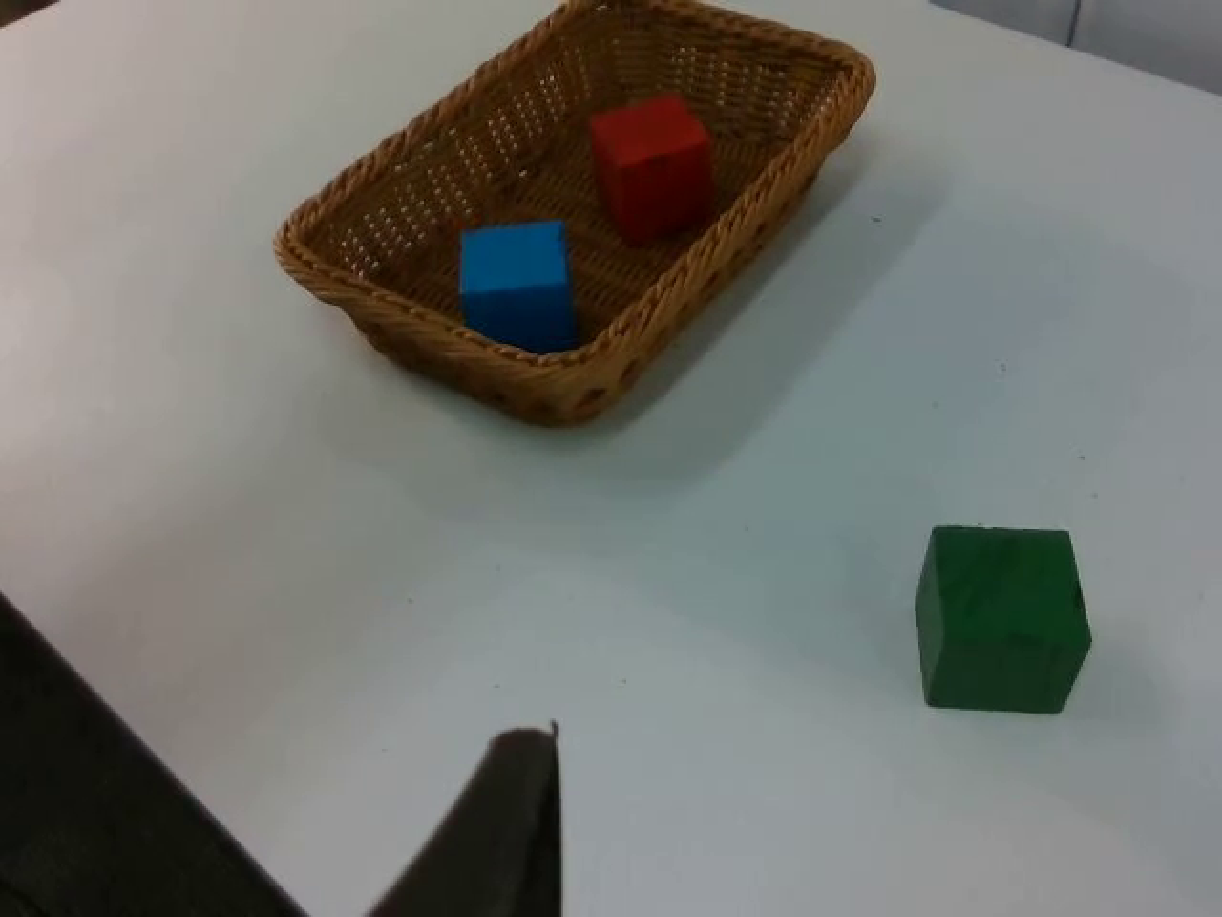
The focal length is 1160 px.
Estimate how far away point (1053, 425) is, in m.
0.52
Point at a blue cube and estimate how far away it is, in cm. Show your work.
Position in the image: (516, 285)
Edge pixels: (461, 297), (569, 283)
Span in the image = √((569 − 461)² + (297 − 283)²) = 109 px
Real span ≈ 4.8 cm
Depth = focal length × real span / span in the image = 1160 × 4.8 / 109 = 51.1 cm
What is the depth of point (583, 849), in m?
0.41
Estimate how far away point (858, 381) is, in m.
0.55
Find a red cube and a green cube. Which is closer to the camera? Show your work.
Red cube: pixel (652, 144), depth ≈ 58.3 cm
Green cube: pixel (1003, 629), depth ≈ 39.8 cm
Depths: 39.8 < 58.3
Closer: green cube
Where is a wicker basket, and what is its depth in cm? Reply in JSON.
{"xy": [499, 153], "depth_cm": 64.4}
